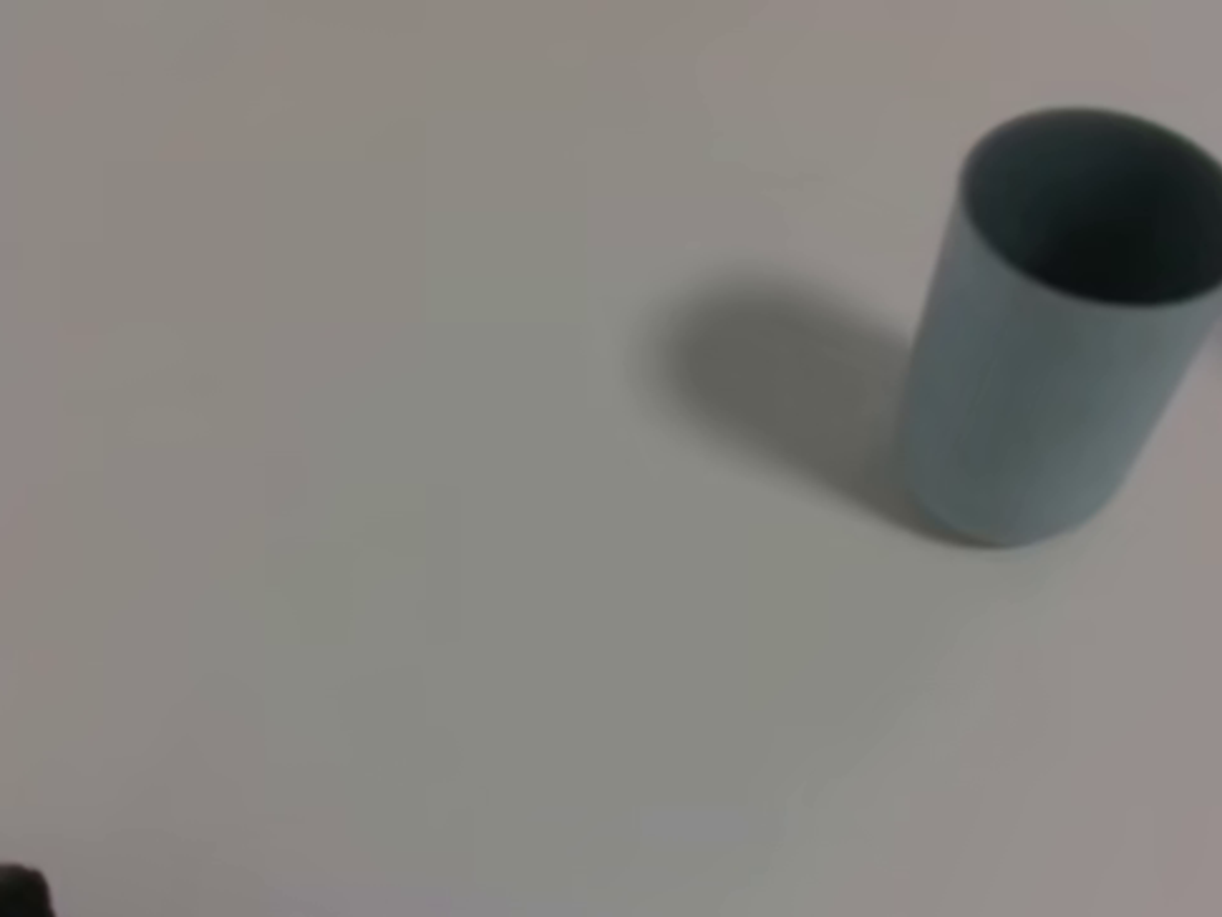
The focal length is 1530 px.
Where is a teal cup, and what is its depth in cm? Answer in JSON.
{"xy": [1072, 321], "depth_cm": 32.0}
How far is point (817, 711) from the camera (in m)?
0.35
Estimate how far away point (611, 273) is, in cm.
43.9
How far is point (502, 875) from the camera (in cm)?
32.1
